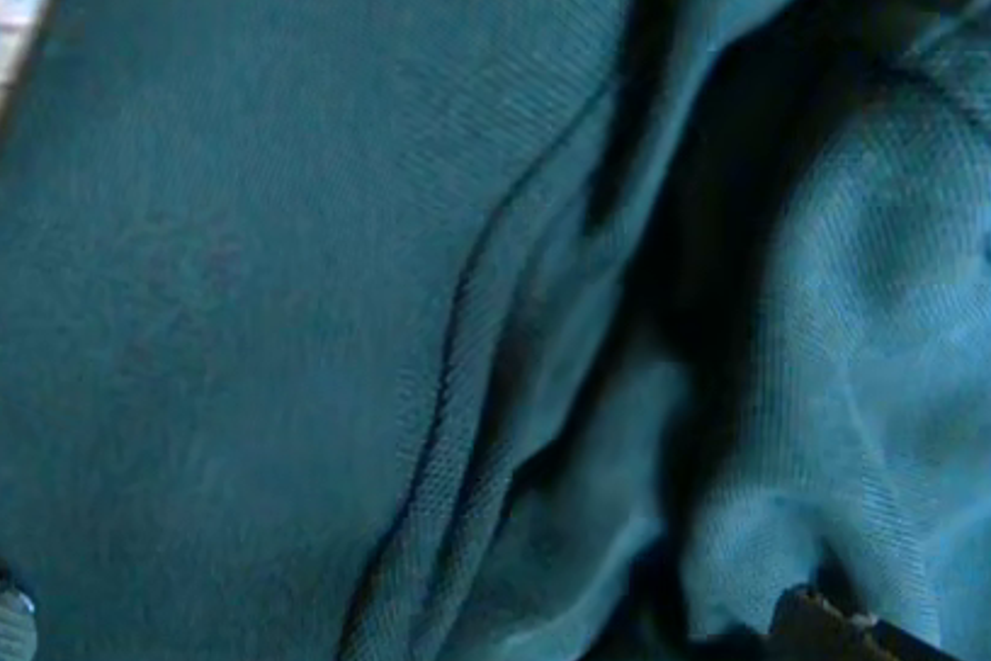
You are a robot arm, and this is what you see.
alignment move for the T-shirt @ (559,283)?
[1] right 2 cm, up 3 cm [2] right 2 cm, down 3 cm [3] left 2 cm, down 3 cm [4] left 2 cm, up 3 cm
[1] right 2 cm, up 3 cm
How far is the T-shirt beyond where the jaws currently end, along the gripper axis in cm? A rough figure will do.
3 cm
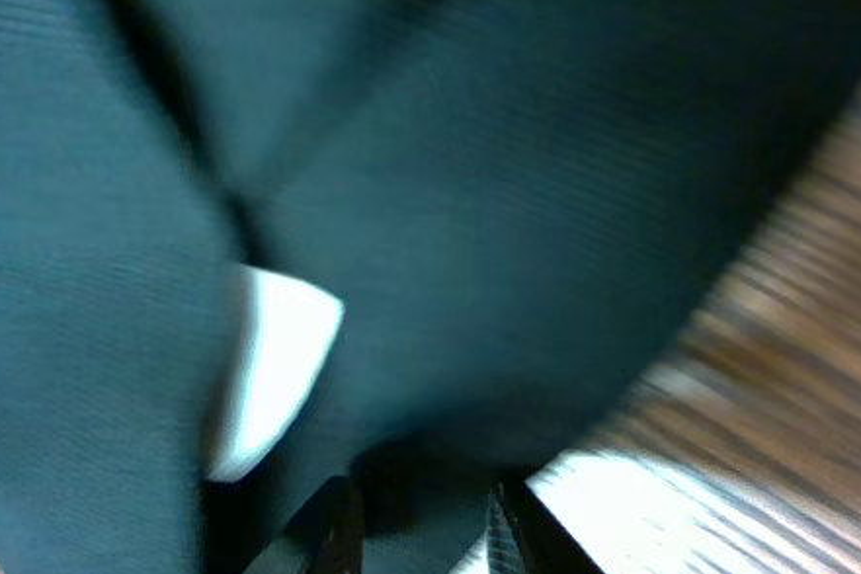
alignment move for the tiny white tag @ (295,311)?
[1] left 2 cm, up 2 cm [2] left 2 cm, down 2 cm [3] right 2 cm, down 2 cm [4] right 2 cm, up 2 cm
[1] left 2 cm, up 2 cm
How far is the tiny white tag beyond where the jaws currently end, along the gripper axis in cm? A rough figure will do.
3 cm
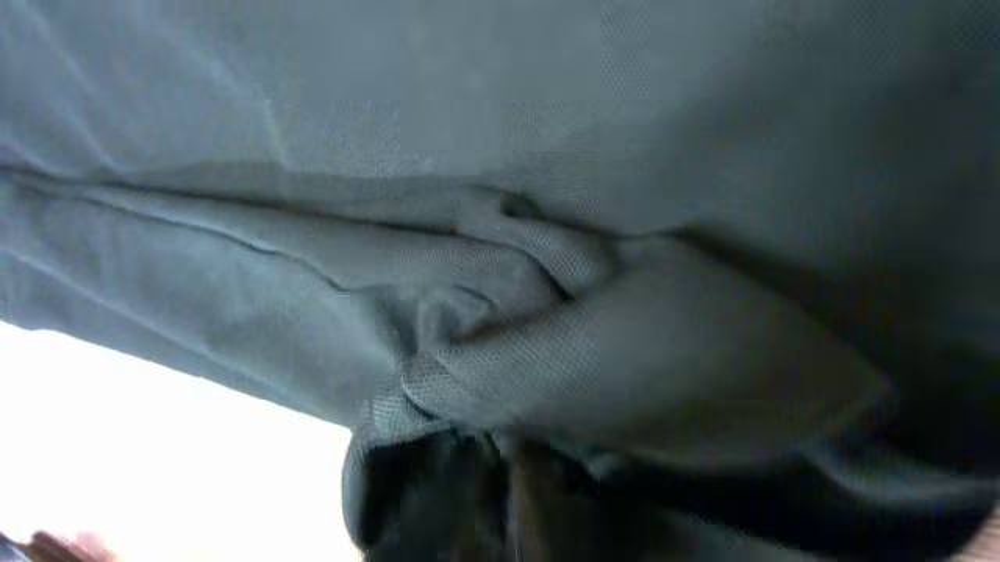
alignment move for the cloth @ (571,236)?
[1] right 2 cm, up 3 cm [2] right 2 cm, down 3 cm
[1] right 2 cm, up 3 cm
How far is the cloth beyond where the jaws currently end, along the gripper axis?
[1] 3 cm [2] 2 cm
[1] 3 cm
